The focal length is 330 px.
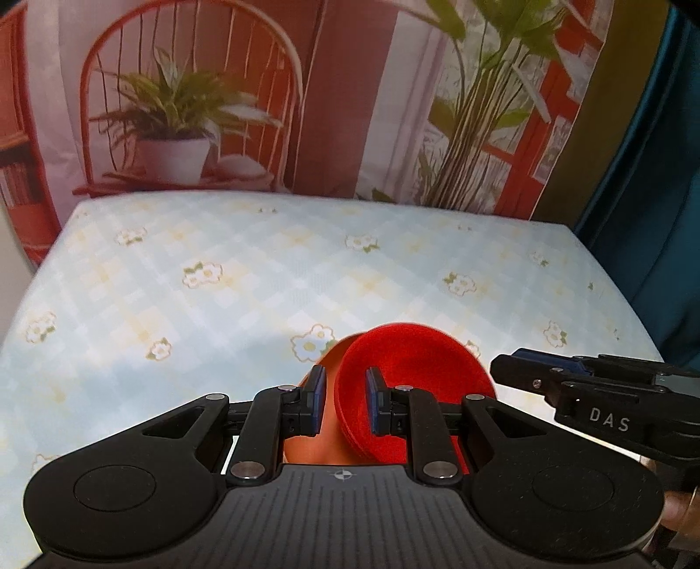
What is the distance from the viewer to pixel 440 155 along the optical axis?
0.500 metres

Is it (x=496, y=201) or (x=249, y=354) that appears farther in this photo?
(x=496, y=201)

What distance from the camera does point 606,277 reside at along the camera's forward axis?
482 millimetres

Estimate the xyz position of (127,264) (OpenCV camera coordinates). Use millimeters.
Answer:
(-250, -33, 313)

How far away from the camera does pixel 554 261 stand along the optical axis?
0.470m

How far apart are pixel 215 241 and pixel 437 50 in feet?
1.359

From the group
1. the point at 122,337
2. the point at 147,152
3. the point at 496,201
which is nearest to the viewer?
the point at 122,337

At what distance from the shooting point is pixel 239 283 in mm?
325

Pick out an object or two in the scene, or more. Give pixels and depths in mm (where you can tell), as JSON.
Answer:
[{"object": "orange plate", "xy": [306, 447]}, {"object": "red bowls", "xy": [411, 372], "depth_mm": 195}]

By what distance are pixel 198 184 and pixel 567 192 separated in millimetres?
750

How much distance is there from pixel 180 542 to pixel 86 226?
479 millimetres

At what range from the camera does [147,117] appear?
0.389m

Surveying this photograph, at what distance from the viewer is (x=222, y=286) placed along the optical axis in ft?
1.048

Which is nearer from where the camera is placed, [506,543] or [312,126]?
[506,543]

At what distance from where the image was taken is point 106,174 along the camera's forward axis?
0.446m

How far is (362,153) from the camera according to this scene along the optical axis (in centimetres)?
49.8

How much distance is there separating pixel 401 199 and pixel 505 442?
0.547 m

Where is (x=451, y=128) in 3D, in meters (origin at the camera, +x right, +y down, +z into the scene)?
(0.176, -0.269, 0.463)
